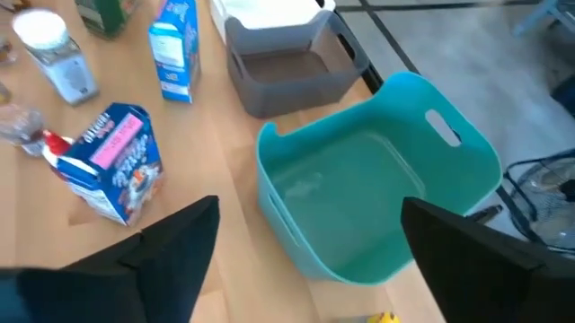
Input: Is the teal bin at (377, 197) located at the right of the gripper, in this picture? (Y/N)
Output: Y.
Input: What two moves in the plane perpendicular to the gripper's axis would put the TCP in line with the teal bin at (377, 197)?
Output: Right 12.0 centimetres, down 14.4 centimetres.
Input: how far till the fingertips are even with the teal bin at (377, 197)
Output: ~28.2 centimetres.
